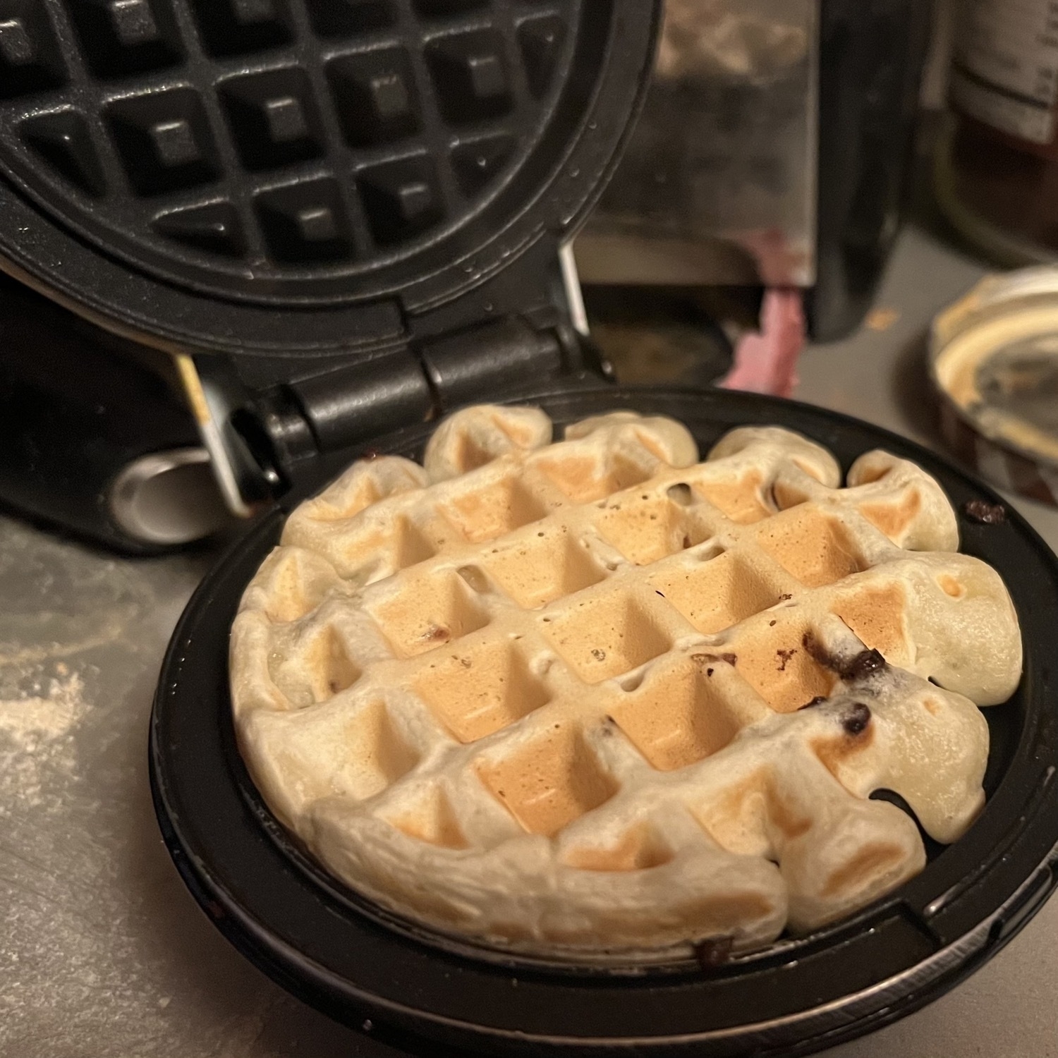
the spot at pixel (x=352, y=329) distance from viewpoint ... 24.6 centimetres
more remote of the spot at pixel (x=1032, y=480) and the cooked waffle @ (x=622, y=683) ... The spot at pixel (x=1032, y=480)
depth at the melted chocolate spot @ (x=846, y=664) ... 20.3 centimetres
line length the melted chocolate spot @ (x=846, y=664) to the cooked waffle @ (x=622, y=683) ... 2.7 centimetres
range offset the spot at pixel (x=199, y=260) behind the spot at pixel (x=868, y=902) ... 5.2 centimetres
